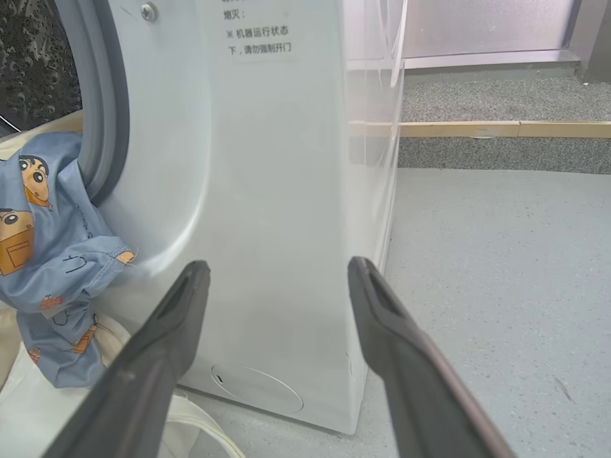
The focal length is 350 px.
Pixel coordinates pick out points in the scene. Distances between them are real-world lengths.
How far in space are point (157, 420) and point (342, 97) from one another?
137 millimetres

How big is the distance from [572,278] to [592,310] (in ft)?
0.210

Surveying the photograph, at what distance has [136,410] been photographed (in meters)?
0.061

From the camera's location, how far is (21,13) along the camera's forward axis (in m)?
0.438

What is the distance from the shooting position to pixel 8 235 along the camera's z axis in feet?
0.774

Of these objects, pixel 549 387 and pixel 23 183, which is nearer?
pixel 23 183

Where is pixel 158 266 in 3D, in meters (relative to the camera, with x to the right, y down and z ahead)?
(-0.126, 0.032, 0.291)

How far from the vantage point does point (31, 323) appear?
290mm

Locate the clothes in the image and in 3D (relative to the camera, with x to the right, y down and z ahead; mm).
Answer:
(30, 236), at (-209, 6, 247)

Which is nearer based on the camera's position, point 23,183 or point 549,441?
point 23,183

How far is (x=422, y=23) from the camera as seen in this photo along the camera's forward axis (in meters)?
1.007

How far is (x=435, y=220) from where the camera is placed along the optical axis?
744mm

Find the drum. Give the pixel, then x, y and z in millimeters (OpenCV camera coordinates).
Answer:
(2, 42), at (-393, -243, 406)

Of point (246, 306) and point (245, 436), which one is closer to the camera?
point (246, 306)

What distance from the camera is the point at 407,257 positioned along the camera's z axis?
671 millimetres

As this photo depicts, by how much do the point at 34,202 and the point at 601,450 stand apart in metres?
0.636

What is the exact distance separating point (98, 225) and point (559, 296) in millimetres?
659

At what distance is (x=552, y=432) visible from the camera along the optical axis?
43.4 cm

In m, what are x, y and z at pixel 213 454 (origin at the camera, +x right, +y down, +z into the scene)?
(-0.114, 0.279, 0.425)
